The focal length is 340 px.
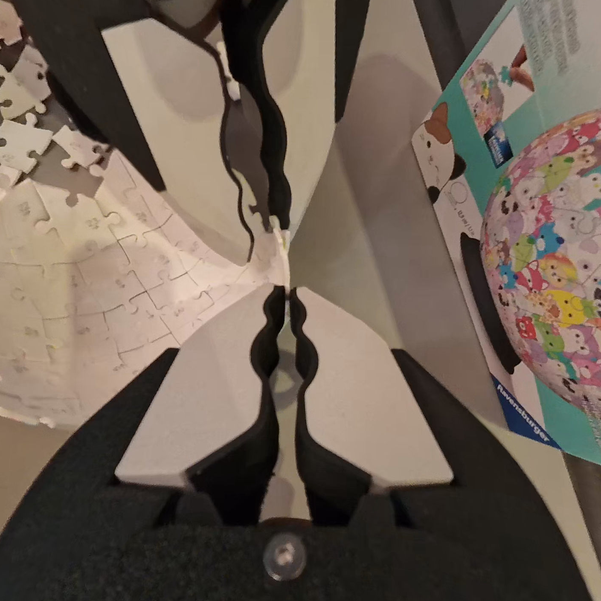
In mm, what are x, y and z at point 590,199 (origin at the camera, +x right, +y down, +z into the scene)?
(102, -34, 128)

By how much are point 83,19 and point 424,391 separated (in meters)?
0.114

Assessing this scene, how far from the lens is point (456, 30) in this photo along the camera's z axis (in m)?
0.239

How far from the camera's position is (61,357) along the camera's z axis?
0.149m

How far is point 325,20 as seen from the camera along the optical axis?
0.108 metres

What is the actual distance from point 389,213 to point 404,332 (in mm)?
74

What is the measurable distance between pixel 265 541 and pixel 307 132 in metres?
0.123

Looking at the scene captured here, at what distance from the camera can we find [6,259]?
14.3 centimetres

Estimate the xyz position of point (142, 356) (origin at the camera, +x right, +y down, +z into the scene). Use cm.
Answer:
(-8.2, 3.0, 17.3)

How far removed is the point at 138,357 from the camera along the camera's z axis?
17.2cm

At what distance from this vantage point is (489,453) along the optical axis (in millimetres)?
68

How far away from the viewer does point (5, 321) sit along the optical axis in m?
0.135

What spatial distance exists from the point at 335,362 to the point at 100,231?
0.495 feet

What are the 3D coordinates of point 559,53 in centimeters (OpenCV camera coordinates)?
(8.7, -8.2, 12.5)

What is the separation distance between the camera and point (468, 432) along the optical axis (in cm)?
7.2

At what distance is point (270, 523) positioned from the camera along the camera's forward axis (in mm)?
184

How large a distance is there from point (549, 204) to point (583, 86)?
0.131 feet
